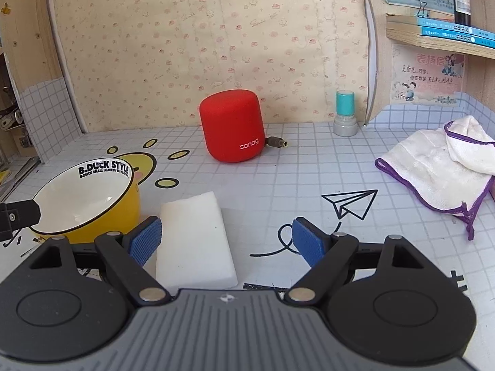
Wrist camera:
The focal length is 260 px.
Left/right direction to push the yellow bowl seen at [90, 199] to the red cylindrical speaker: right.
Sliding the white sponge block seen at [194, 255] over to the yellow bowl seen at [90, 199] would move it in the image in this vertical direction: up.
Sliding the white sponge block seen at [194, 255] over to the red cylindrical speaker would move it in the image in this vertical direction: up.
The horizontal direction the white sponge block seen at [194, 255] must move in the image to reach the yellow bowl seen at [90, 199] is left.
Pushing the white sponge block seen at [194, 255] to the red cylindrical speaker moves it, in depth from the camera, farther
